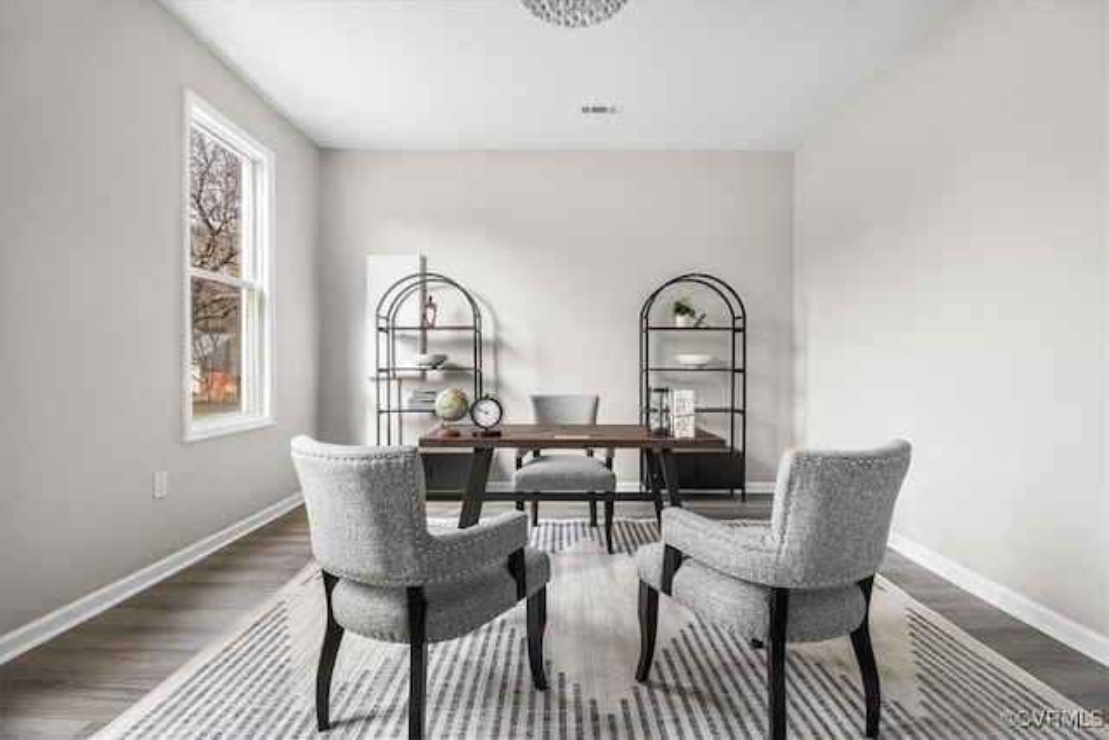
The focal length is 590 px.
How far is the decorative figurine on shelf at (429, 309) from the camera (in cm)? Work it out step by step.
Edge pixels: (429, 294), (429, 328)
Physical size ≈ 26.7 cm
Size in pixels = 328 - 294 = 34 px
Distance from the camera = focal length · physical size / size in pixels = 590 · 26.7 / 34 = 463.3 cm
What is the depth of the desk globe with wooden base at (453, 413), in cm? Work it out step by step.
Edge pixels: (452, 387), (452, 436)
Physical size ≈ 24.8 cm
Size in pixels = 436 - 387 = 49 px
Distance from the camera = focal length · physical size / size in pixels = 590 · 24.8 / 49 = 298.6 cm
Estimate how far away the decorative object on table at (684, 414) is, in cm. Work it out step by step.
Edge pixels: (682, 388), (682, 438)
Physical size ≈ 23.8 cm
Size in pixels = 438 - 388 = 50 px
Distance from the camera = focal length · physical size / size in pixels = 590 · 23.8 / 50 = 280.8 cm
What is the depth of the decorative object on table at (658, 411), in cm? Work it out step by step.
Edge pixels: (659, 386), (658, 436)
Physical size ≈ 25.1 cm
Size in pixels = √((659 - 658)² + (436 - 386)²) = 50 px
Distance from the camera = focal length · physical size / size in pixels = 590 · 25.1 / 50 = 296.2 cm
